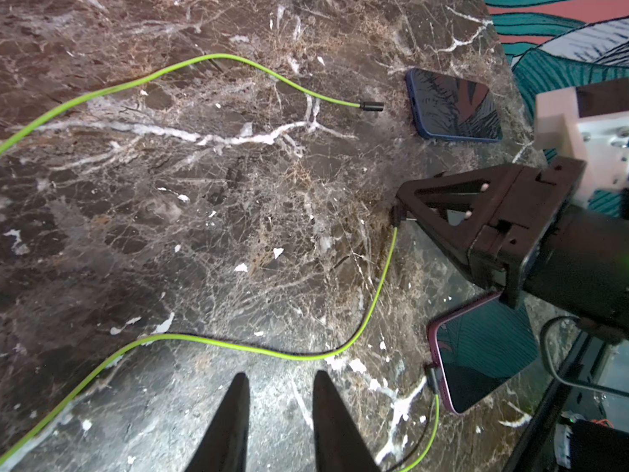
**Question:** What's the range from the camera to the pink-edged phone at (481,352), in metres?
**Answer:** 0.288 metres

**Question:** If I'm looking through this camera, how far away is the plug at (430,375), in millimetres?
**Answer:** 253 millimetres

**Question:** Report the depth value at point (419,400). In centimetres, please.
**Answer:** 24.7 centimetres

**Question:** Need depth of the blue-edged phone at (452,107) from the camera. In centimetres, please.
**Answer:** 33.4 centimetres

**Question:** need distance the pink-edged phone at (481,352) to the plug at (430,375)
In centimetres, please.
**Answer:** 6.7 centimetres

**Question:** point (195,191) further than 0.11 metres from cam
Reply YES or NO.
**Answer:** YES

